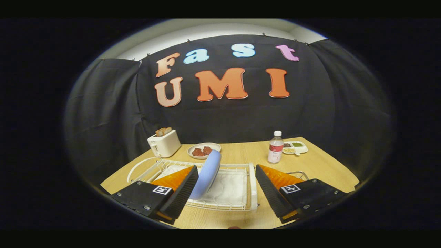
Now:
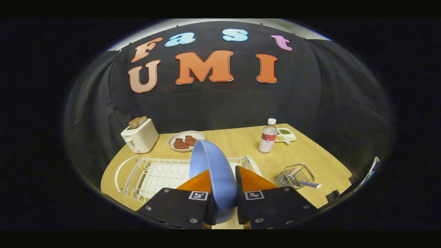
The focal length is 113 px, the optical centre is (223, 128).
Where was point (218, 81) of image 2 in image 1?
[235, 98]
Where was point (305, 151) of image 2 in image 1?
[315, 162]
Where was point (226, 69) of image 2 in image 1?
[241, 87]
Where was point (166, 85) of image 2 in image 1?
[189, 101]
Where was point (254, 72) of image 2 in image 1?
[266, 87]
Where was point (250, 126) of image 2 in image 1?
[265, 140]
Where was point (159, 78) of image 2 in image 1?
[183, 94]
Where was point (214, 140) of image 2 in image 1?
[229, 151]
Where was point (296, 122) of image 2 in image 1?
[312, 136]
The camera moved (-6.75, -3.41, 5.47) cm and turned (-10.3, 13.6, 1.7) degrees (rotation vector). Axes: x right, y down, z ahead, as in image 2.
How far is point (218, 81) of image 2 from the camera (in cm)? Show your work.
Same point in image 1: (235, 98)
Lens distortion: too large to triangulate
Estimated depth: about 59.3 cm
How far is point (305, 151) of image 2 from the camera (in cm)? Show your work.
Same point in image 1: (315, 162)
Lens distortion: too large to triangulate
Estimated depth: about 42.6 cm
